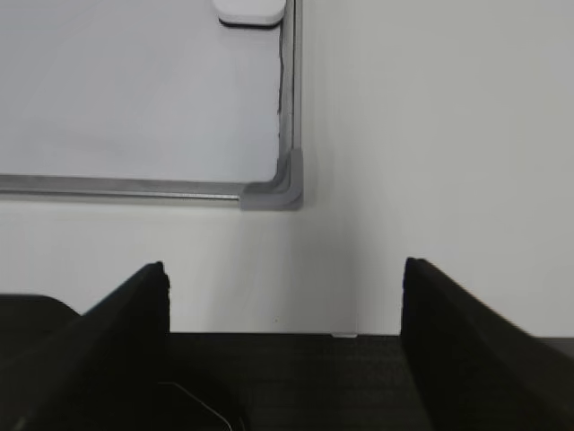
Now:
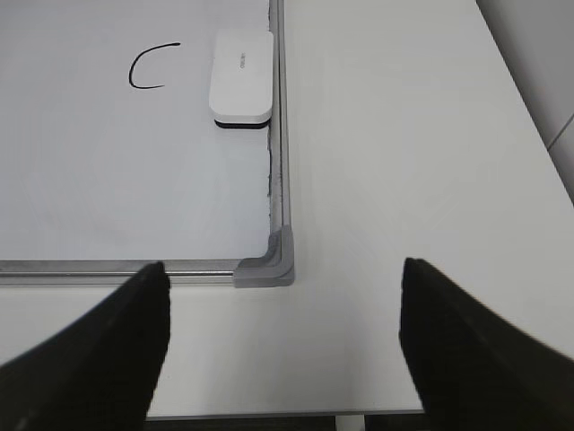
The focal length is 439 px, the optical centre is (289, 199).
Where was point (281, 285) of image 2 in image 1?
[288, 210]
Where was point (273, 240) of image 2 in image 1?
[281, 163]
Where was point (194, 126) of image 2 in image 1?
[196, 23]
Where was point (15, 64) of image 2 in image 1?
out of view
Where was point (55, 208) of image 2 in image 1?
[48, 117]
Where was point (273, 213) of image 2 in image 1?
[283, 133]
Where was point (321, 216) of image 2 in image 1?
[334, 137]
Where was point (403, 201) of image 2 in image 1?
[423, 123]
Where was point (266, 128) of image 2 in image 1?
[278, 31]
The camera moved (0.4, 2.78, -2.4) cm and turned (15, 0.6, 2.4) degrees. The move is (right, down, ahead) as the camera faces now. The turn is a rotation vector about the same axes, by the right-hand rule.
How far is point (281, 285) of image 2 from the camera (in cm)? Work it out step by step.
Same point in image 1: (288, 210)
Lens distortion: small
Without the rotation = (288, 210) rotated by (-15, -0.6, -2.4) degrees = (286, 329)
Disparity in y = 329 − 285 = 44 px
Pixels from centre = 329 − 199 = 130 px
Depth = (focal length × move down − pixels from centre × move ahead) ÷ disparity = (439 × 2.78 − 130 × (-2.4)) ÷ 44 = (1220.42 − (-312)) ÷ 44 = 1532.42 ÷ 44 = 34.8 cm
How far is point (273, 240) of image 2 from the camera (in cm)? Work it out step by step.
Same point in image 1: (281, 163)
Lens distortion: small
Without the rotation = (281, 163) rotated by (-15, -0.6, -2.4) degrees = (277, 279)
Disparity in y = 279 − 240 = 39 px
Pixels from centre = 279 − 199 = 80 px
Depth = (focal length × move down − pixels from centre × move ahead) ÷ disparity = (439 × 2.78 − 80 × (-2.4)) ÷ 39 = (1220.42 − (-192)) ÷ 39 = 1412.42 ÷ 39 = 36.2 cm
